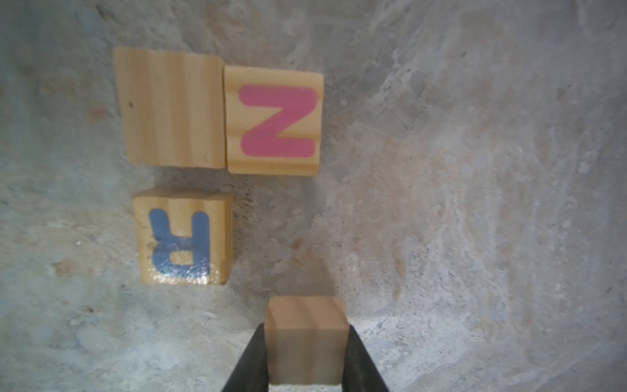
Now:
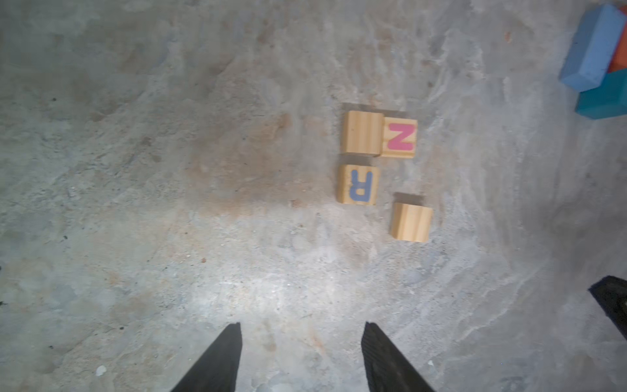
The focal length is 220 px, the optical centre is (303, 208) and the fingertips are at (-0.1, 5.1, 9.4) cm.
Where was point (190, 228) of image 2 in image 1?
out of view
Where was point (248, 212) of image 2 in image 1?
out of view
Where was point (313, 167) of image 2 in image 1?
[88, 192]
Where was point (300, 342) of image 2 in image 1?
out of view
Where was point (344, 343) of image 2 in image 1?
out of view
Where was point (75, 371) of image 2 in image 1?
out of view
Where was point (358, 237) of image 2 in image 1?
[220, 326]
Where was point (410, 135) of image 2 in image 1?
[305, 116]
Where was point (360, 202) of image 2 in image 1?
[182, 280]
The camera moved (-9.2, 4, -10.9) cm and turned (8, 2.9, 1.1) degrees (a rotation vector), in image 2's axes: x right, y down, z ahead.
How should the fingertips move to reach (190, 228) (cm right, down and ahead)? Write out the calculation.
Match in image 1: out of view, so can't triangulate
Estimated depth ≈ 17.6 cm
Right of the camera = (x − centre x) × depth / focal length = (190 − 303) × 17.6 / 220 = -9.0 cm
Down from the camera = (y − centre y) × depth / focal length = (228 − 208) × 17.6 / 220 = 1.6 cm
Offset = (right, down, depth) − fingertips = (-9.0, 1.6, 17.6) − (-0.1, 5.1, 9.4) = (-8.9, -3.5, 8.2) cm
If I closed now, would that point be between the fingertips? no
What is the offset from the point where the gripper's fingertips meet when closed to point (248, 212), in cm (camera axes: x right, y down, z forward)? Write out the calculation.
Match in image 1: out of view, so can't triangulate
Estimated depth ≈ 18.2 cm
Right of the camera = (x − centre x) × depth / focal length = (248 − 303) × 18.2 / 220 = -4.5 cm
Down from the camera = (y − centre y) × depth / focal length = (212 − 208) × 18.2 / 220 = 0.3 cm
Offset = (right, down, depth) − fingertips = (-4.5, 0.3, 18.2) − (-0.1, 5.1, 9.4) = (-4.4, -4.8, 8.8) cm
If I closed now, would that point be between the fingertips? no
